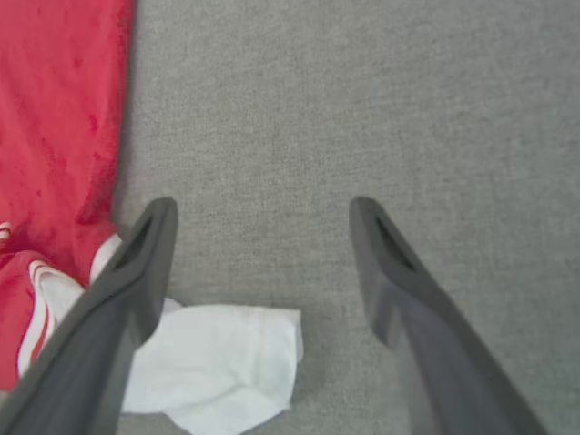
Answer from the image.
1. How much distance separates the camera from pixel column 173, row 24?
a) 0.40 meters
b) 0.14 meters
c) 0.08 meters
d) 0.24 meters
d)
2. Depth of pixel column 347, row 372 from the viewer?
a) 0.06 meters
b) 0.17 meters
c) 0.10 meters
b)
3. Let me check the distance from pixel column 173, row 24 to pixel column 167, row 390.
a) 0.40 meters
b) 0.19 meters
b)
